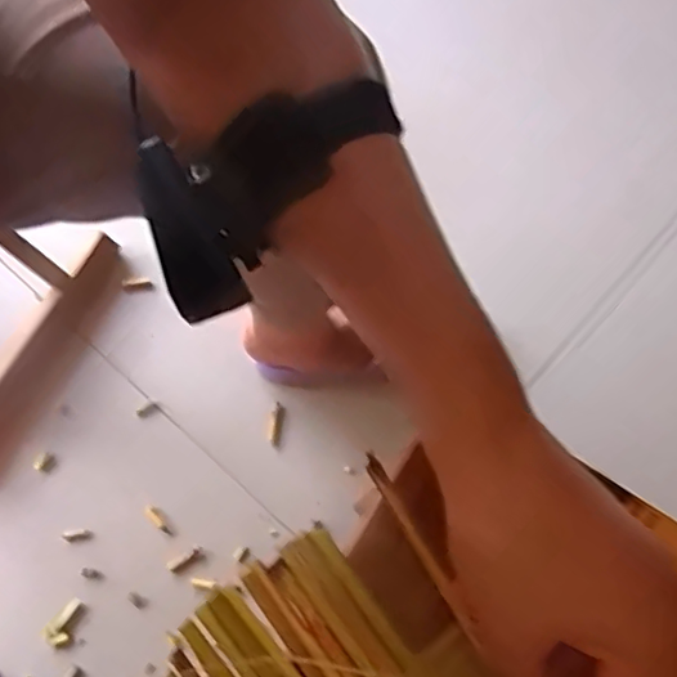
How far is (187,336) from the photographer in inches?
30.51

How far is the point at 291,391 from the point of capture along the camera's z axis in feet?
2.50

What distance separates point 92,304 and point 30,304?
0.07 m

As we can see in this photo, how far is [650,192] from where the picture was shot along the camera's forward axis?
131.1cm

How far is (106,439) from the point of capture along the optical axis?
0.75m

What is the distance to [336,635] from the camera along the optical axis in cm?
29.9

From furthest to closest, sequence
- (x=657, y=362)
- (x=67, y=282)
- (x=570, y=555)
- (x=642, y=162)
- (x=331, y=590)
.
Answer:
(x=642, y=162) > (x=657, y=362) > (x=67, y=282) > (x=331, y=590) > (x=570, y=555)

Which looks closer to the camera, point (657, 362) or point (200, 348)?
point (200, 348)

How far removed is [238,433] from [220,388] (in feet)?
0.17

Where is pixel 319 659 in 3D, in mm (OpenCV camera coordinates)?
(-8, 136, 295)

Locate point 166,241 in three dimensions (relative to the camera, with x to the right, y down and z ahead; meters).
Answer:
(-0.069, -0.038, 0.290)

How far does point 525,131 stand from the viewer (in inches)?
54.70

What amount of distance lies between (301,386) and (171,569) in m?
0.23

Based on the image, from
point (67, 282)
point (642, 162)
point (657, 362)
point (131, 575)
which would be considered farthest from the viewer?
point (642, 162)

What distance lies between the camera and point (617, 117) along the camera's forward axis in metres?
1.32

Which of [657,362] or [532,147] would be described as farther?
[532,147]

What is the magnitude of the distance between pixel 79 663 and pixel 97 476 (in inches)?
7.35

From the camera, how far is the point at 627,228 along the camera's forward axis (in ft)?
4.42

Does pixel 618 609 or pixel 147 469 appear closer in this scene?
pixel 618 609

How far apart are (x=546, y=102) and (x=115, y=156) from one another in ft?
3.74

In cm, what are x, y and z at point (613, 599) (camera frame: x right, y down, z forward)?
(8.8, 8.5, 23.2)

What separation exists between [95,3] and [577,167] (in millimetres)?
1232

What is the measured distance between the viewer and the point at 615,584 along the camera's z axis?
0.23m
